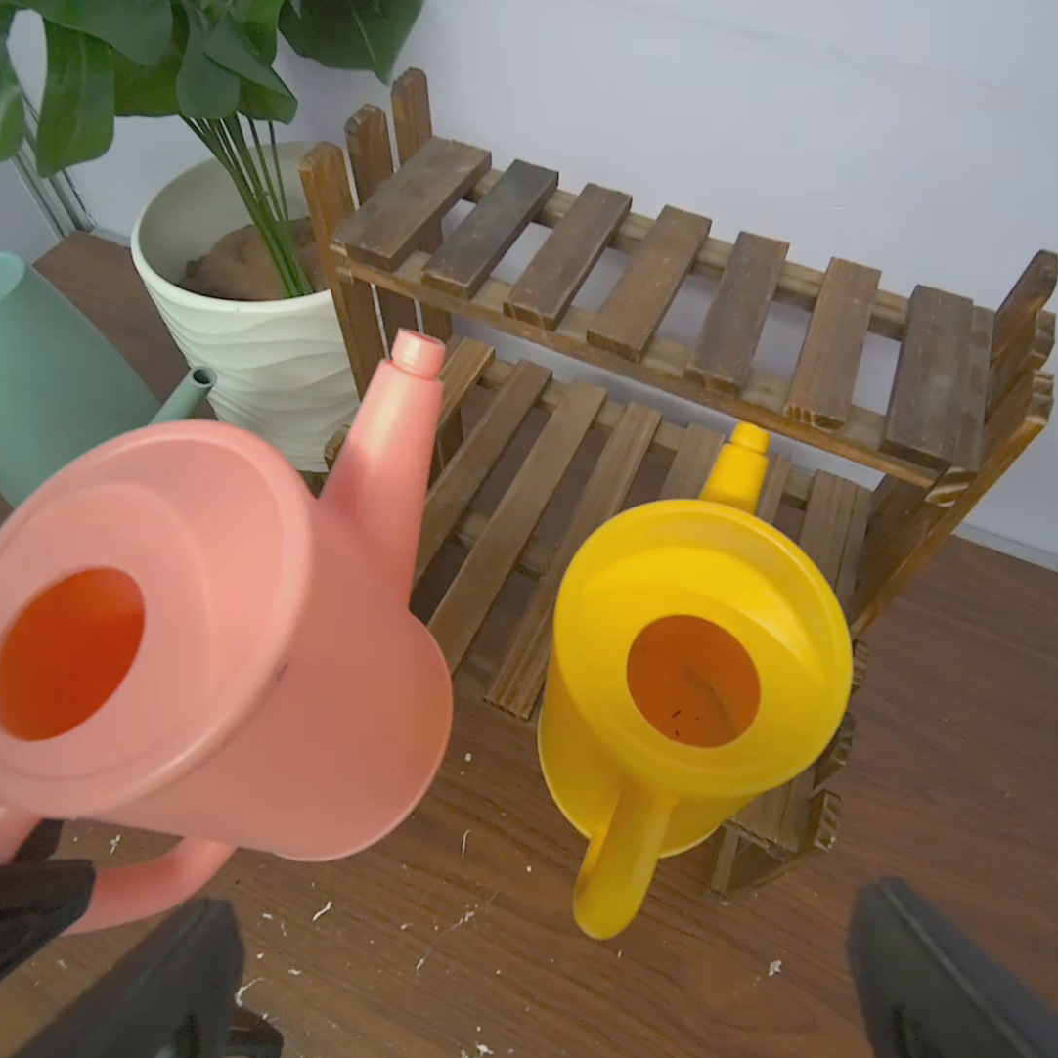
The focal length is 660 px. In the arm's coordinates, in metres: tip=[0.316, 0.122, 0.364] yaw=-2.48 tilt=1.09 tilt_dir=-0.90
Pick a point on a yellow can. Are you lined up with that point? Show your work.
Yellow can: at (690, 635)
Where the gripper would land if lowered vertically: (538, 1028)
Gap right in the image ≈ 0.052 m
Gap up in the image ≈ 0.093 m
Image right, in the arm's axes = (cos(yaw), sin(yaw)) = (cos(-2.48), sin(-2.48)) = (-0.789, -0.614)
Image up, in the arm's axes = (-sin(yaw), cos(yaw)) = (0.614, -0.789)
Move = gap right × image right + gap up × image up = 0.052 × (-0.789, -0.614) + 0.093 × (0.614, -0.789) = (0.016, -0.105) m
Goal = tip + move = (0.316, 0.122) + (0.016, -0.105) = (0.332, 0.017) m
Distance to move = √(0.016² + (-0.105)²) = 0.106 m
Lined up (within 0.02 m)? 0.106 ≥ 0.02, so no
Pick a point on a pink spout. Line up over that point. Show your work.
Pink spout: at (377, 480)
Where the gripper would land if lowered vertically: (538, 1028)
Gap right in the image ≈ -0.047 m
Gap up in the image ≈ 0.120 m
Image right, in the arm's axes = (cos(yaw), sin(yaw)) = (cos(-2.48), sin(-2.48)) = (-0.789, -0.614)
Image up, in the arm's axes = (-sin(yaw), cos(yaw)) = (0.614, -0.789)
Move = gap right × image right + gap up × image up = -0.047 × (-0.789, -0.614) + 0.120 × (0.614, -0.789) = (0.111, -0.066) m
Goal = tip + move = (0.316, 0.122) + (0.111, -0.066) = (0.427, 0.056) m
Distance to move = √(0.111² + (-0.066)²) = 0.129 m
Lined up before moving (within 0.02 m)? 0.129 ≥ 0.02, so no
